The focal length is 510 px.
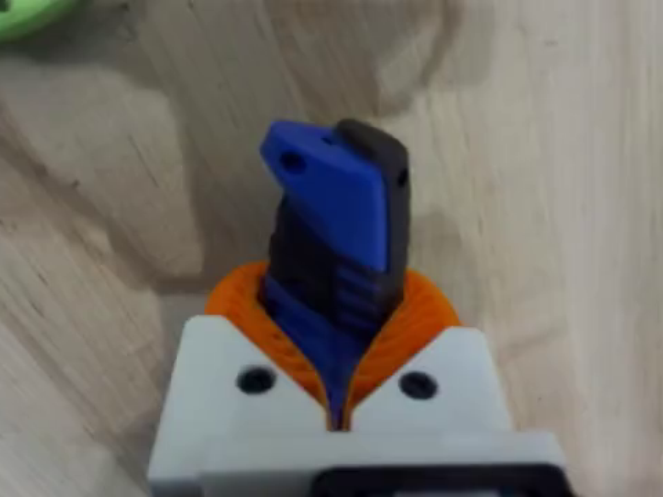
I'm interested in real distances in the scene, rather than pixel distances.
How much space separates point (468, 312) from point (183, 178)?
6.23 inches

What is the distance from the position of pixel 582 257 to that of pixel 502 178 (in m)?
0.074

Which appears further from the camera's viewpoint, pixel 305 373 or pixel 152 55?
pixel 152 55

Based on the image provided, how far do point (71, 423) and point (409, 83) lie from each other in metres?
0.209

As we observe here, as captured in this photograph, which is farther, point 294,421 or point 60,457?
point 60,457

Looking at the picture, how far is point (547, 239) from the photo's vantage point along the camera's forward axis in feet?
0.843

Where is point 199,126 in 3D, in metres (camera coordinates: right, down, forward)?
(-0.049, -0.046, 0.187)

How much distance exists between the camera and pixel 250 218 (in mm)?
208

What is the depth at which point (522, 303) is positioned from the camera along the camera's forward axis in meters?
0.271

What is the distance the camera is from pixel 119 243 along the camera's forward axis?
0.197m

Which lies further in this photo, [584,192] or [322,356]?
[584,192]

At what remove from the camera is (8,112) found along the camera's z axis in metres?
0.167

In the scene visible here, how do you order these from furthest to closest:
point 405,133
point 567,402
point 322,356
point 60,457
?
point 567,402 → point 60,457 → point 405,133 → point 322,356

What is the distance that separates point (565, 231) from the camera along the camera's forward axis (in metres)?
0.258

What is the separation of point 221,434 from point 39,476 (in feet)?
0.540

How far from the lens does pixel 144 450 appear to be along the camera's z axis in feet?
0.803

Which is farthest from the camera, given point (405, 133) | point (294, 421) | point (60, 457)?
point (60, 457)

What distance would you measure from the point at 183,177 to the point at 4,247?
0.071 metres

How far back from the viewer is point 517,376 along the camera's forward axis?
29.6cm

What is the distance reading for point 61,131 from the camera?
0.174 meters

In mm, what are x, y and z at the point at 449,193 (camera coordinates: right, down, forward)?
(53, -25, 230)

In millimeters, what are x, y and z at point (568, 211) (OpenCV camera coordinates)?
(117, -18, 253)

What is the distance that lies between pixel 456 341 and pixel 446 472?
60mm
